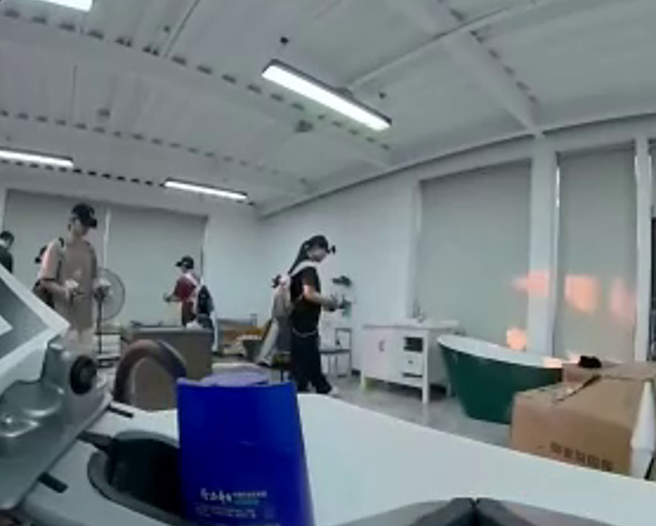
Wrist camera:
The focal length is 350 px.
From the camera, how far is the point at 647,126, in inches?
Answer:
I'd say 87.3 inches.
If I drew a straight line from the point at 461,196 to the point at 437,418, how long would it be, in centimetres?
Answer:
Around 241.1 centimetres.
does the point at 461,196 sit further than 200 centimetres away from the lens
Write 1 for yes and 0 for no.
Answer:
1
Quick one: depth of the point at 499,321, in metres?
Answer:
Close to 3.219 metres.
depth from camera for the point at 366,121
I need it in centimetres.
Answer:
About 321.8 centimetres.
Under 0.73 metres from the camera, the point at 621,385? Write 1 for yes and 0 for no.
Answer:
0
